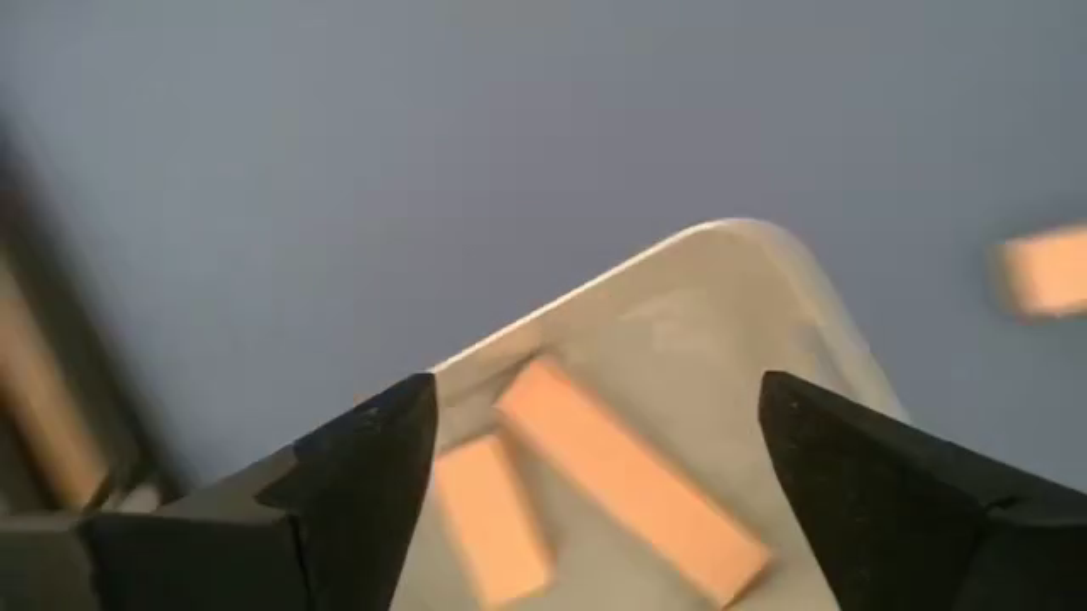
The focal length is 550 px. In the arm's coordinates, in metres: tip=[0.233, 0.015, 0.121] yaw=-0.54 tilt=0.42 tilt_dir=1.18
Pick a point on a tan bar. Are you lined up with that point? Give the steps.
Tan bar: pixel (556, 416)
Going straight down, the gripper lands at: (593, 374)
Offset right in the image: about -0.015 m
Offset up in the image: about -0.016 m
Image right, in the arm's axes = (cos(yaw), sin(yaw)) = (cos(-0.54), sin(-0.54)) = (0.858, -0.514)
Image up, in the arm's axes = (-sin(yaw), cos(yaw)) = (0.514, 0.858)
Move = offset right * image right + offset up * image up = -0.015 * (0.858, -0.514) + (-0.016) * (0.514, 0.858) = (-0.021, -0.006) m
Target = tip + move = (0.233, 0.015) + (-0.021, -0.006) = (0.212, 0.009) m
Distance to move = sqrt((-0.021)^2 + (-0.006)^2) = 0.022 m
Lined up (within 0.02 m)? 0.022 >= 0.02, so no
